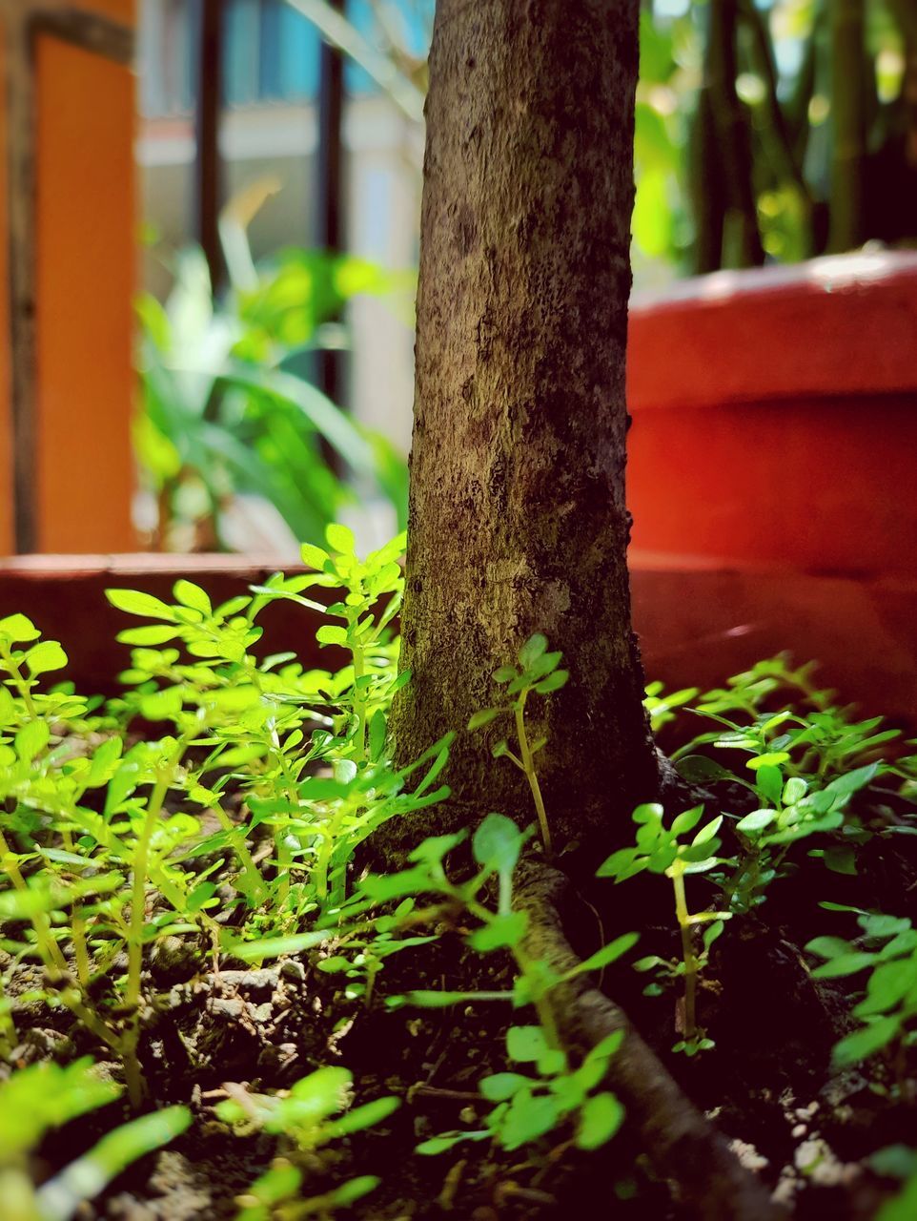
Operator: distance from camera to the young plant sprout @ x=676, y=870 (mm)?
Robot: 293 mm
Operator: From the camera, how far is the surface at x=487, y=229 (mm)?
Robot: 335 mm
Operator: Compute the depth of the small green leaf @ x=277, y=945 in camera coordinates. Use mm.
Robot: 262 mm
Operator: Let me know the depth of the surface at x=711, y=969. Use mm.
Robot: 321 mm
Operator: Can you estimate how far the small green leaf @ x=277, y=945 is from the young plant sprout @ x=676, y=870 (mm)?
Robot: 84 mm
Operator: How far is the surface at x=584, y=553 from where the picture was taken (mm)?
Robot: 340 mm
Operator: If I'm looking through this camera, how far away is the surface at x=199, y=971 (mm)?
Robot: 332 mm
